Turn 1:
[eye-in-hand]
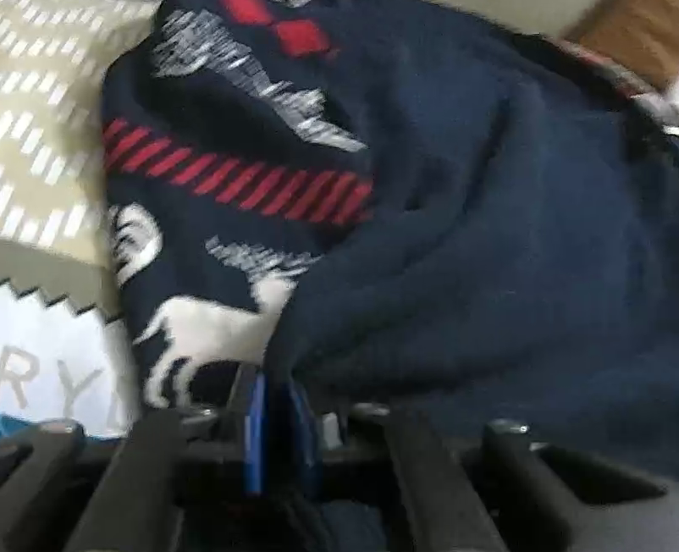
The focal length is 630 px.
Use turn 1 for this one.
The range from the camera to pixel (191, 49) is 25cm.
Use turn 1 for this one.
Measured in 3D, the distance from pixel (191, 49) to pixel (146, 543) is 23cm.
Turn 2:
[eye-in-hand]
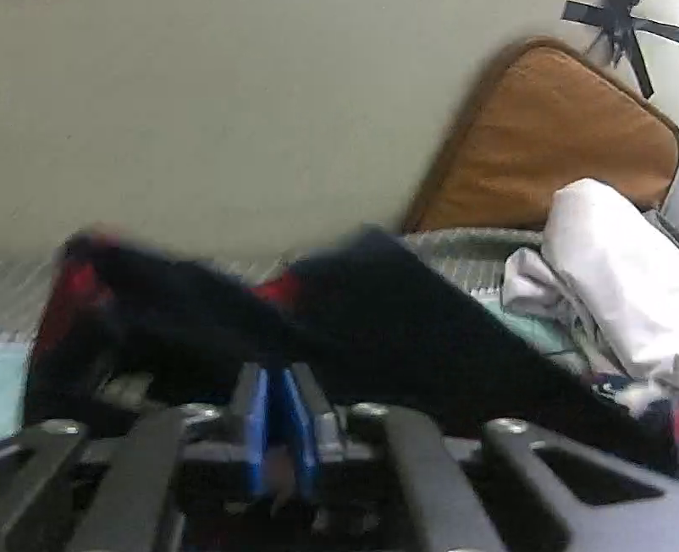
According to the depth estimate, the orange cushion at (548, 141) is 55cm from the camera.
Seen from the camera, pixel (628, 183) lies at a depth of 66cm.
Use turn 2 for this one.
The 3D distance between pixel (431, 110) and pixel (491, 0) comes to 10cm.
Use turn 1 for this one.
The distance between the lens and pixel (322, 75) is 31cm.
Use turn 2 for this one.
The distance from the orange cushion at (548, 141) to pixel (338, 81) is 23cm.
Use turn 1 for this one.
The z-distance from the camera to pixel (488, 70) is 43cm.
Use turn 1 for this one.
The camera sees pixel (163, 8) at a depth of 27cm.
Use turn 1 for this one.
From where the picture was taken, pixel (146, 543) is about 6cm away.
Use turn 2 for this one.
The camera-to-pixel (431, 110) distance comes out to 49cm.
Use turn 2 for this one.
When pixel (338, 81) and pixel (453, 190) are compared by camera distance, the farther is pixel (453, 190).
